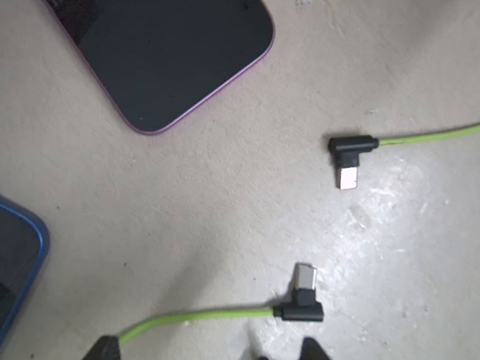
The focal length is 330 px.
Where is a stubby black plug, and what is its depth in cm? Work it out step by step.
Pixel: (344, 147)
Edge pixels: (353, 136), (356, 183)
Apparent size = √((356 − 353)² + (183 − 136)²) = 47 px
Actual size ≈ 1.9 cm
Depth = focal length × actual size / apparent size = 330 × 1.9 / 47 = 13.3 cm
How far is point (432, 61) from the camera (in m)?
0.139
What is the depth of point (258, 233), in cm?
13.3
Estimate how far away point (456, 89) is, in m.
0.140
